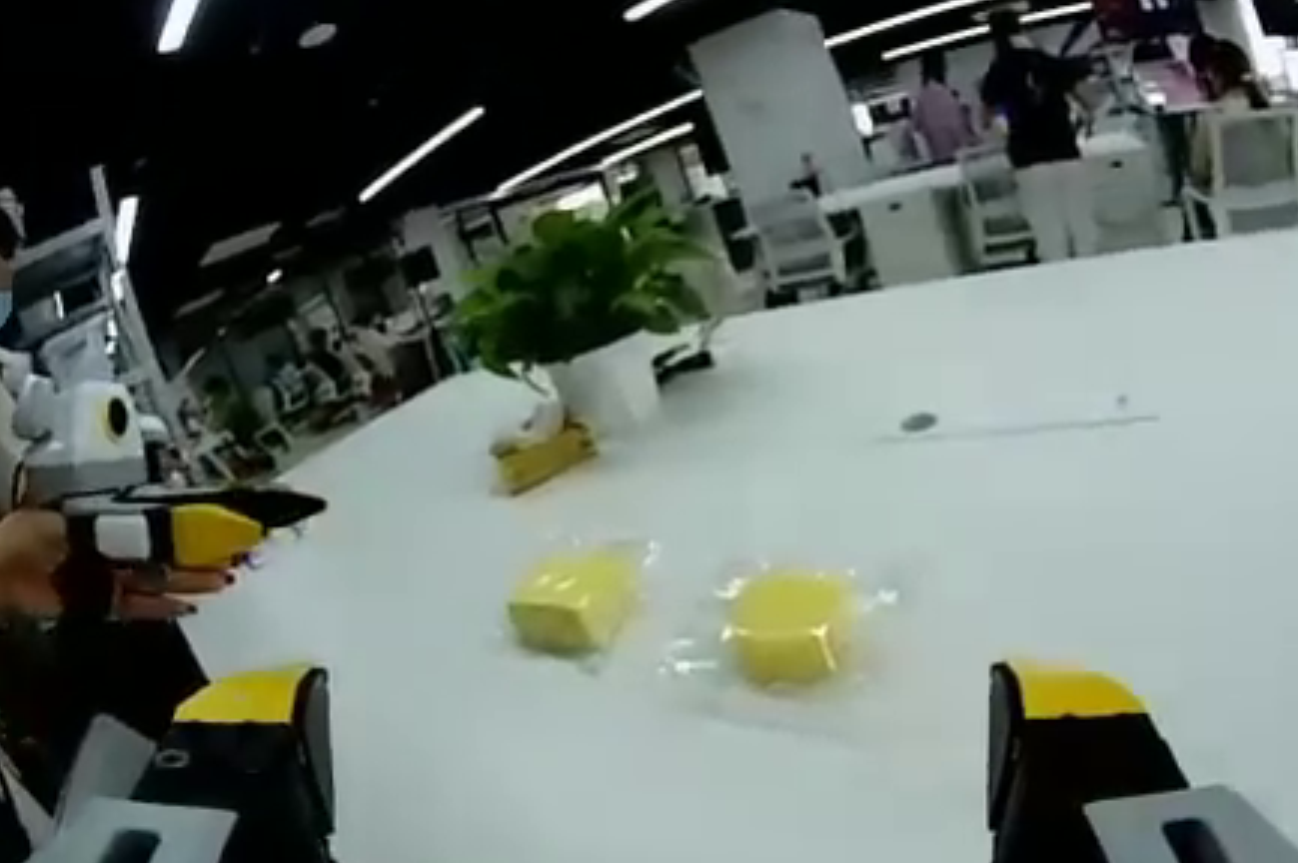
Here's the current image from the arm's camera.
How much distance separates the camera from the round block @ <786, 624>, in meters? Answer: 0.35 meters
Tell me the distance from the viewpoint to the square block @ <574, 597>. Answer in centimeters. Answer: 45 centimeters
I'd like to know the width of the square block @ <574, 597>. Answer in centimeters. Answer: 10 centimeters
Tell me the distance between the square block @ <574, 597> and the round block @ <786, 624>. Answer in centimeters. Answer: 17 centimeters
